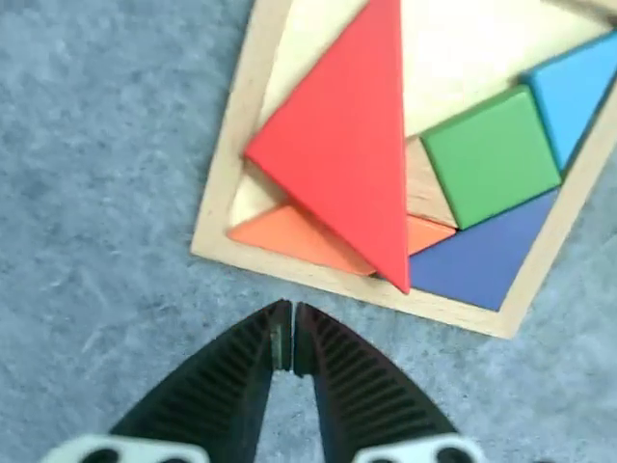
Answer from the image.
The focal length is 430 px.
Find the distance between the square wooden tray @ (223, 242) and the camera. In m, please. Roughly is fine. Approximately 0.15 m.
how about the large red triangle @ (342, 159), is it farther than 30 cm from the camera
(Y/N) N.
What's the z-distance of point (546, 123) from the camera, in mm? The camera is 140 mm from point (546, 123).
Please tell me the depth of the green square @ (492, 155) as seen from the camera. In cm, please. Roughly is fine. I'd say 14 cm.
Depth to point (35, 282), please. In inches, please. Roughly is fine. I'd say 6 in.
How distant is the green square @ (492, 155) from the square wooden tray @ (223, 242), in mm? Roughly 95 mm in a straight line.
